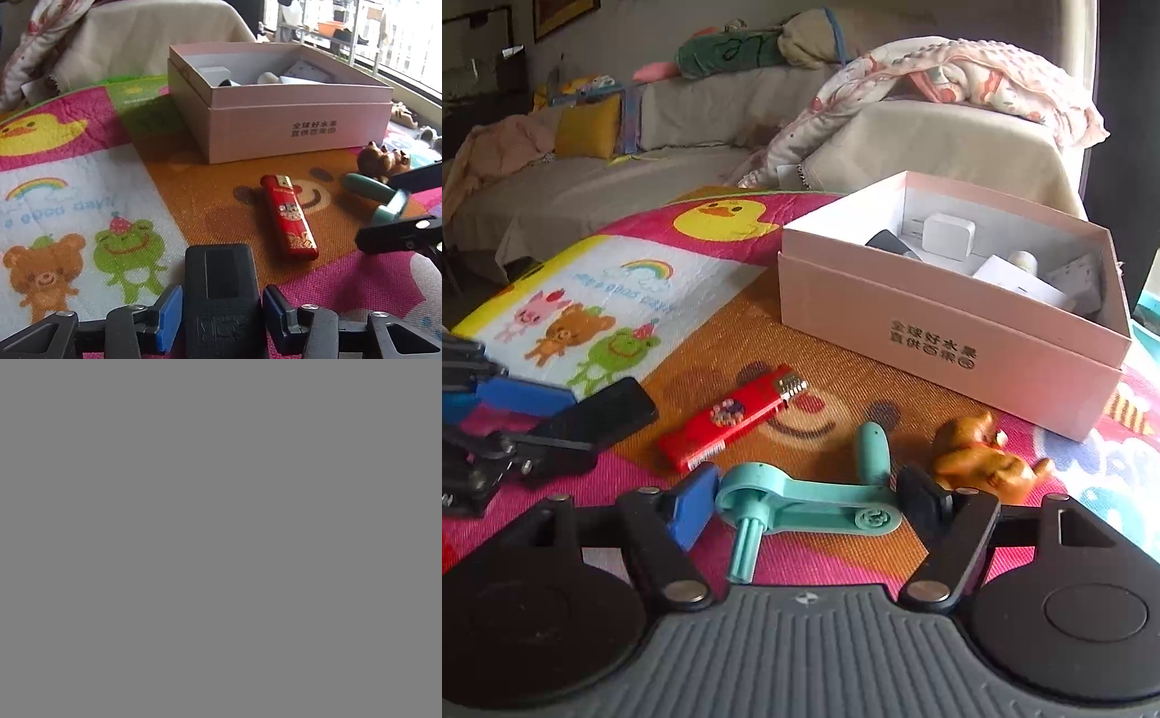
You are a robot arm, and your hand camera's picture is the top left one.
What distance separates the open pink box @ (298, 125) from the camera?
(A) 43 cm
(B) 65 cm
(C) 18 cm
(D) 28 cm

D

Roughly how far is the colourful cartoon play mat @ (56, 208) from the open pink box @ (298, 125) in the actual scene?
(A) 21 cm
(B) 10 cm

A

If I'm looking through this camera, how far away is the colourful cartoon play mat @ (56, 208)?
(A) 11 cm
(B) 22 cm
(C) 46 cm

B

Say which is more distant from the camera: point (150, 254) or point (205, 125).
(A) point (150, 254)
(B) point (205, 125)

B

